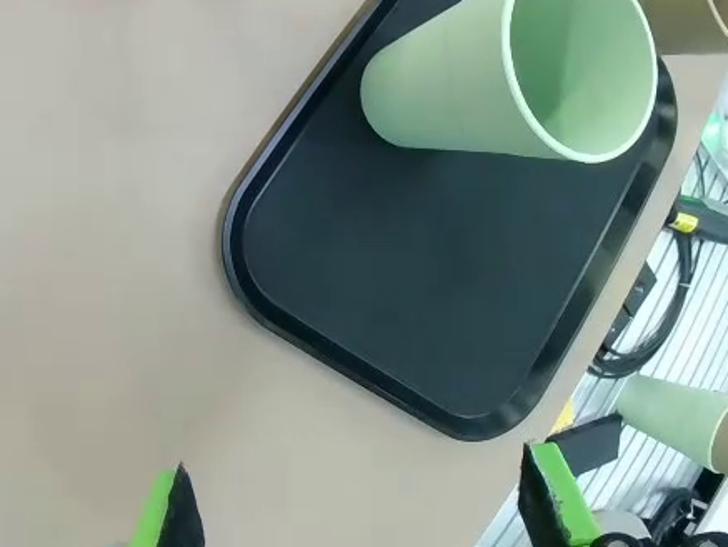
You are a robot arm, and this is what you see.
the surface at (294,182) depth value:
340mm
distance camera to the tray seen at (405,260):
376mm
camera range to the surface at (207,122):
317mm
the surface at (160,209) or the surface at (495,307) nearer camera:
the surface at (160,209)
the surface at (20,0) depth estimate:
263mm
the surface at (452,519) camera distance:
427mm
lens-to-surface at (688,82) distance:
466mm
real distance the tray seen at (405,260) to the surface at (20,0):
274mm
